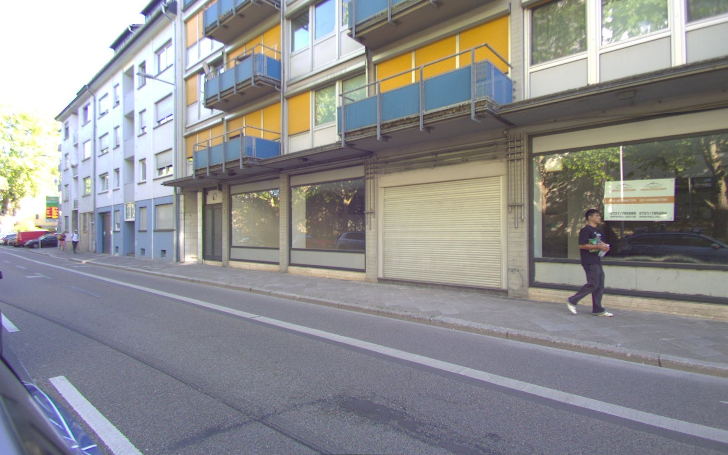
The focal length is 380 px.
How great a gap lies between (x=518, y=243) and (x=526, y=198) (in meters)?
0.92

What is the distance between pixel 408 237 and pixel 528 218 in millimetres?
3055

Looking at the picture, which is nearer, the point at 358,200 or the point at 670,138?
the point at 670,138

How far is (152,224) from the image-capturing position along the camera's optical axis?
69.2ft

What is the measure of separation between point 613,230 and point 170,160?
2223cm

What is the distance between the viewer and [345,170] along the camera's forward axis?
11344 millimetres

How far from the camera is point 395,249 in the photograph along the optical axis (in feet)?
33.2

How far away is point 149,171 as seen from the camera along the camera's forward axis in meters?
21.3

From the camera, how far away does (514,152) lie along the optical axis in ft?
26.0

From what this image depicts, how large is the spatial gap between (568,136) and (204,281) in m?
10.9

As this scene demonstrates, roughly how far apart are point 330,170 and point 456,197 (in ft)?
14.2

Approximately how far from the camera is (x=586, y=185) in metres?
11.9

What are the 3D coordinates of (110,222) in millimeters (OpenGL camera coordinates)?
(-18030, 277, -27474)

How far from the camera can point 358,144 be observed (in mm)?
9558

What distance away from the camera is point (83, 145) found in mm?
31550

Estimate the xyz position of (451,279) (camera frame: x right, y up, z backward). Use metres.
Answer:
(2.23, -1.24, -9.04)

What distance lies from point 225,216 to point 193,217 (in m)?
3.95

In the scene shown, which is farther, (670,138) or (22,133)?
(22,133)

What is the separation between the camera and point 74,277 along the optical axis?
47.4 ft

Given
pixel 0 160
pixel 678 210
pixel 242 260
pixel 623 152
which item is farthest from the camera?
pixel 0 160

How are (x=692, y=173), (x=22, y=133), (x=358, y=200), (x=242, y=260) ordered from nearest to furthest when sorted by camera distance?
1. (x=692, y=173)
2. (x=242, y=260)
3. (x=358, y=200)
4. (x=22, y=133)

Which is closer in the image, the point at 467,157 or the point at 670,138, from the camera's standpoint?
the point at 670,138

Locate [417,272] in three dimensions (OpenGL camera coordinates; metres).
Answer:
(1.51, -1.13, -9.64)
